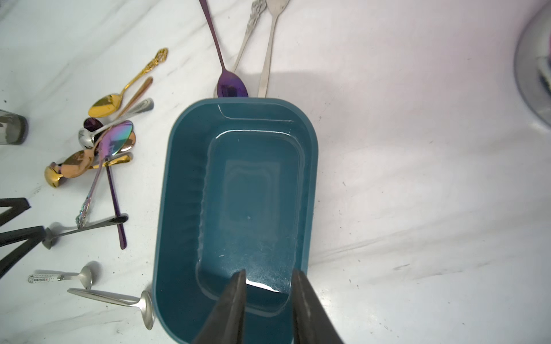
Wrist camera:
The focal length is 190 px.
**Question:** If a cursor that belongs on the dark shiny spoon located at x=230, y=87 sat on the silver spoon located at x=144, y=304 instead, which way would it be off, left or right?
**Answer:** Left.

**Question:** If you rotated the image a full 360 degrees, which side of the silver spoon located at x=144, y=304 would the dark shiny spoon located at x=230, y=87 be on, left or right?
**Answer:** Right.

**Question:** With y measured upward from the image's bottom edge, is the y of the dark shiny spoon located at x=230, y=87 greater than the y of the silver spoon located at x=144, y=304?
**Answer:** Yes.

